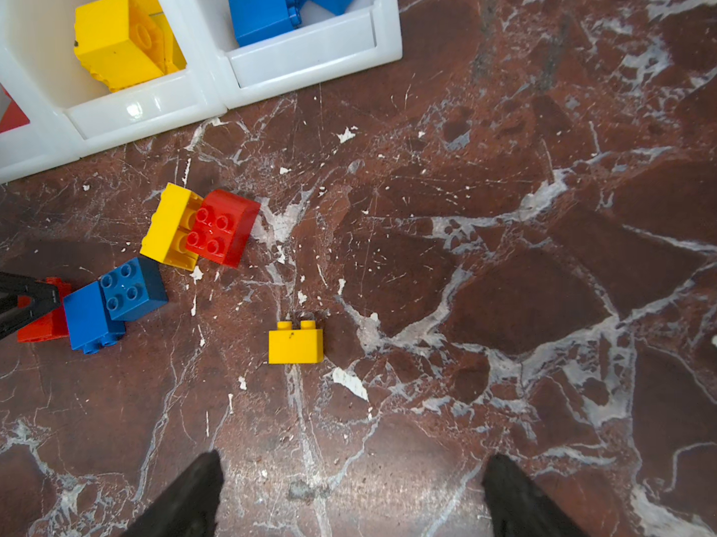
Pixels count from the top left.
How far off is the small red brick at (x=45, y=327) from the hand's fingertips in m? Just the number.
Answer: 0.268
How far away along the pointing direction is the small yellow brick at (x=295, y=340) from the gripper fingertips in m? Just the number.
Answer: 0.110
For alignment with the small yellow brick at (x=295, y=340), would you move the gripper left or right?
Answer: left
